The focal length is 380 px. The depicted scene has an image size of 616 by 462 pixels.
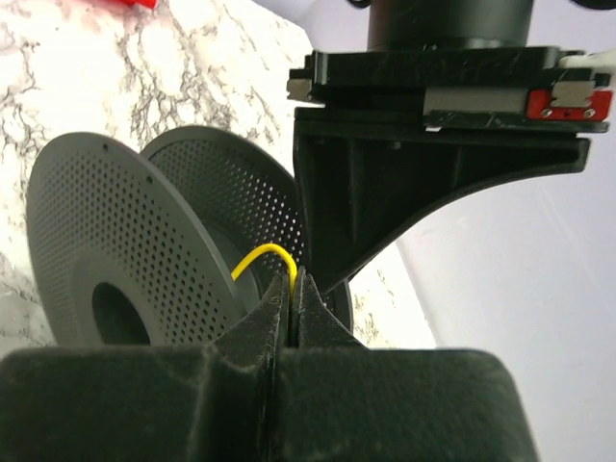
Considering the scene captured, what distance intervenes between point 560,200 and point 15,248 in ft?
1.951

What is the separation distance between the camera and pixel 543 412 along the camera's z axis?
0.521 metres

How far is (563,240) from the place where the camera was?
0.499 meters

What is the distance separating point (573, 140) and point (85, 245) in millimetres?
208

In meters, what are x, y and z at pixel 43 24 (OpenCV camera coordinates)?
(-0.256, -0.200, 0.358)

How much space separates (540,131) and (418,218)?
0.050 metres

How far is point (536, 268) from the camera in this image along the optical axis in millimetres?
521

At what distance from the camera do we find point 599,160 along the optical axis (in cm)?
47.0

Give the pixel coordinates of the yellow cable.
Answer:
(260, 253)

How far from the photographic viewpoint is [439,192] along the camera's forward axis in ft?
0.465

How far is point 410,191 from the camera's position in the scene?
0.149 m

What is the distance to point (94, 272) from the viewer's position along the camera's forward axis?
18.9 cm

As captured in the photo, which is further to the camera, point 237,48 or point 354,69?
point 237,48

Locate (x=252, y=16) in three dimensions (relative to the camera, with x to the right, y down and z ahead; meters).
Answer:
(-0.099, -0.371, 0.644)

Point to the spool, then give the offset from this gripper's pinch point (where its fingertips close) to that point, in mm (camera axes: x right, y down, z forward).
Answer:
[115, 260], offset (-85, -7, 27)

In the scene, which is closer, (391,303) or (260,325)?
(260,325)

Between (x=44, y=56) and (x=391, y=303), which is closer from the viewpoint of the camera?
(x=44, y=56)

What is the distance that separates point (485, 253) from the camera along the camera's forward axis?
567 mm
